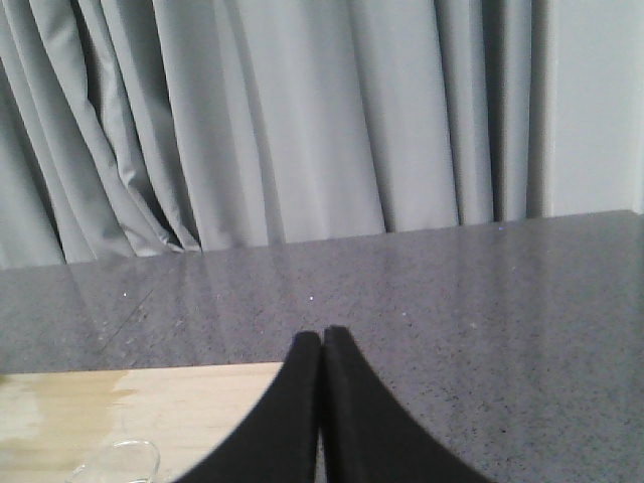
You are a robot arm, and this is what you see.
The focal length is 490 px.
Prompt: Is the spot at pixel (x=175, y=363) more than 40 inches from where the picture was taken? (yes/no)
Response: no

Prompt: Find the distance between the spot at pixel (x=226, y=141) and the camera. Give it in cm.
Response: 74.7

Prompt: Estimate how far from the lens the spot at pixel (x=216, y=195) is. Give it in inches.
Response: 29.9

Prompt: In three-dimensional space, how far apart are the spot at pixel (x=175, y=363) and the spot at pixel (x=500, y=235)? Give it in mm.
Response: 459

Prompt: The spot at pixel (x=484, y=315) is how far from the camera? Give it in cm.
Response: 50.4

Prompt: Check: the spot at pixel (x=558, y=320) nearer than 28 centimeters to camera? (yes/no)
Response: no

